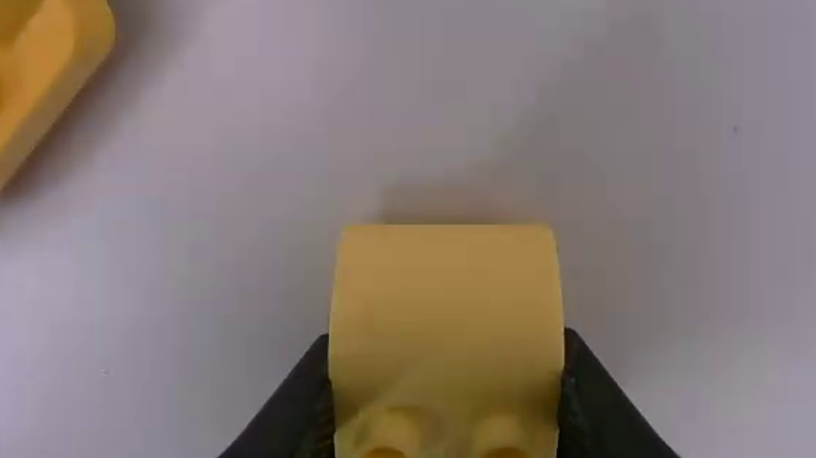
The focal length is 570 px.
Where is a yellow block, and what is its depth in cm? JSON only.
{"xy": [448, 312], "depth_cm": 7.6}
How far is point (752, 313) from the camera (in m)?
0.103
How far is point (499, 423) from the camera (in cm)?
7.5
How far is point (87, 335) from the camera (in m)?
0.097
